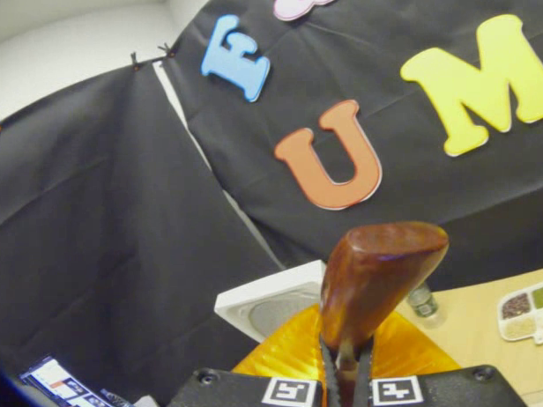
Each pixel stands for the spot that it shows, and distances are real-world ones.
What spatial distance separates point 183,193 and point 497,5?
1.141 m

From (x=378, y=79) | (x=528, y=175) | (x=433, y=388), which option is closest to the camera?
(x=433, y=388)

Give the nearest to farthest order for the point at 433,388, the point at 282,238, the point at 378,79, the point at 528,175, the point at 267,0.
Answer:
the point at 433,388
the point at 528,175
the point at 378,79
the point at 267,0
the point at 282,238

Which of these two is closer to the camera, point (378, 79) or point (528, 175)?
point (528, 175)

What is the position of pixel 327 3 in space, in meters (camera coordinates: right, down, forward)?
(0.116, -0.645, 0.608)

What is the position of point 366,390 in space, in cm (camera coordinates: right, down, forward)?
(2.3, 6.5, 6.5)

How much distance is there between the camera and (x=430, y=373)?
0.061m

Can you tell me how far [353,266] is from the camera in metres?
0.072

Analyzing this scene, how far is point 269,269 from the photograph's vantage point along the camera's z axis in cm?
95.8

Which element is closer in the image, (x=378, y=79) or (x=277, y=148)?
(x=378, y=79)

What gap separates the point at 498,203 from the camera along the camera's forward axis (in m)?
0.537

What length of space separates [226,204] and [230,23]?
2.414 ft

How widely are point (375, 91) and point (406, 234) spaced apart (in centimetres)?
70.6

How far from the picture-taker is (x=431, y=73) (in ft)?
1.762

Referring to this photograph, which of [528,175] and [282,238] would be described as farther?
[282,238]

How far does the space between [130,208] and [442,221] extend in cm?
110.3

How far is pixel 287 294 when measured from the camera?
35.5 centimetres

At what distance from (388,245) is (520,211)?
718mm

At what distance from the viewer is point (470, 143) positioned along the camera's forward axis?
54.4 cm

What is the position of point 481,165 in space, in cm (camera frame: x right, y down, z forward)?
(50.0, -10.2, 53.8)

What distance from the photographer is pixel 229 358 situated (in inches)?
41.82

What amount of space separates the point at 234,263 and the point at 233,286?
0.342 ft

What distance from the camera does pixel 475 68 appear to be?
1.505ft
